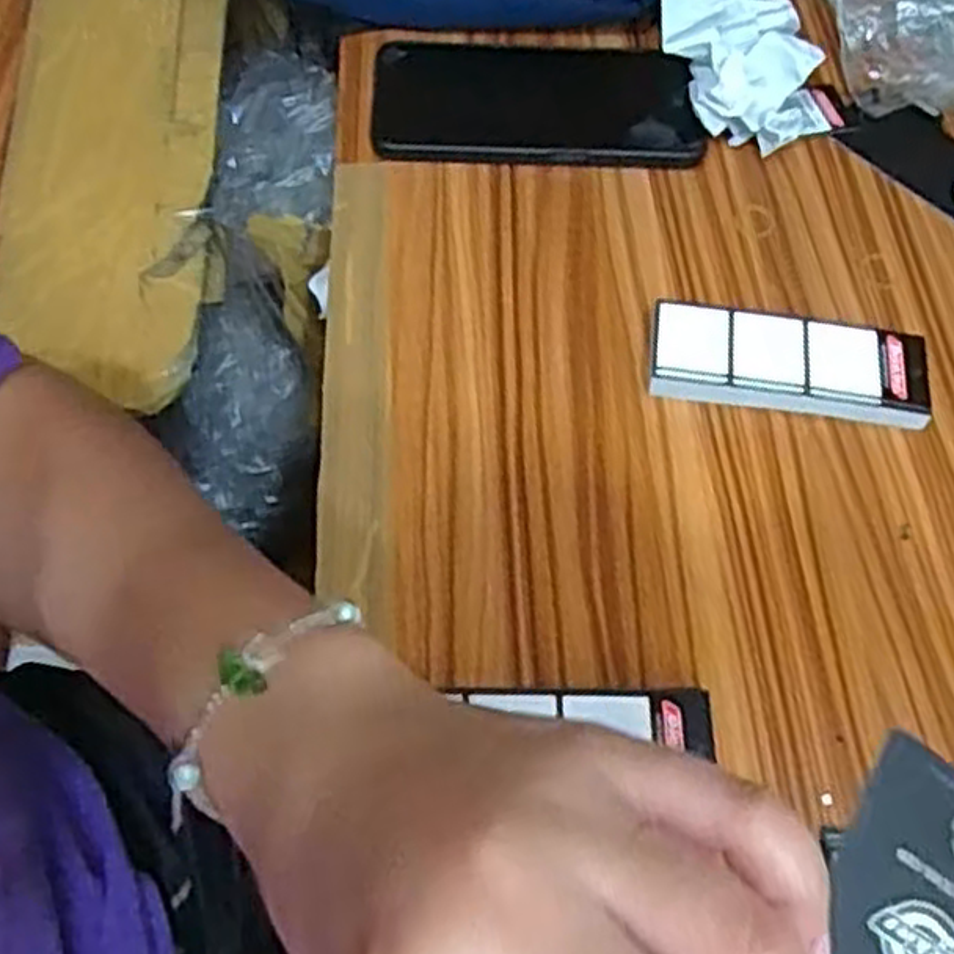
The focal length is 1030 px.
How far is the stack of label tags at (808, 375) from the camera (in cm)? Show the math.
Edges: (649, 347), (929, 382)
Physical span ~ 12.4 cm
Span in pixels = sqrt((929 - 649)**2 + (382 - 347)**2) = 282 px
Distance = focal length * physical span / span in pixels = 1030 * 12.4 / 282 = 45.3 cm
